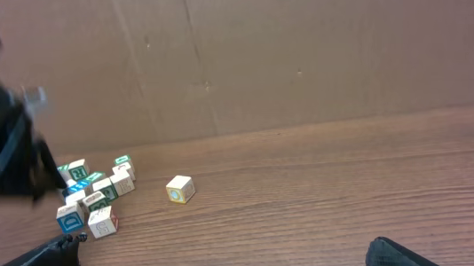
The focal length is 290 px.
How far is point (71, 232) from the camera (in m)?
0.436
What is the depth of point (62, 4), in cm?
57.7
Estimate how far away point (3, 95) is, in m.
0.301
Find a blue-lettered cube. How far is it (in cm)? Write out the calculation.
Pixel: (69, 212)
Edge pixels: (66, 205), (75, 231)
Size in the image = √((75 − 66)² + (231 − 205)²) = 28 px
Physical size ≈ 4.2 cm
Depth = focal length × physical size / size in the image = 290 × 4.2 / 28 = 43.5 cm
